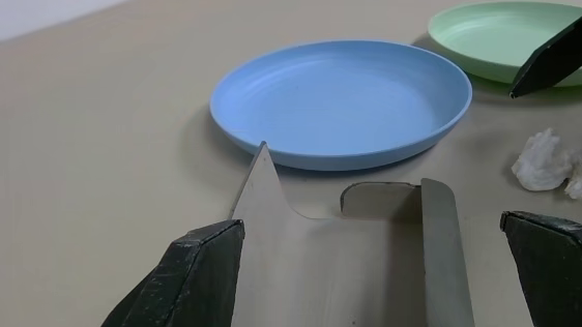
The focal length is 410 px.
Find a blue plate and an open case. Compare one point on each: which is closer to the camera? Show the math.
Blue plate: pixel (342, 98), depth: about 32.5 cm
Open case: pixel (352, 296), depth: about 18.4 cm
Comparison: 18.4 < 32.5
Closer to the camera: open case
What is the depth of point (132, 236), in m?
0.21
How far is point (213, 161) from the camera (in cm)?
26.5
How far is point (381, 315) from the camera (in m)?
0.18
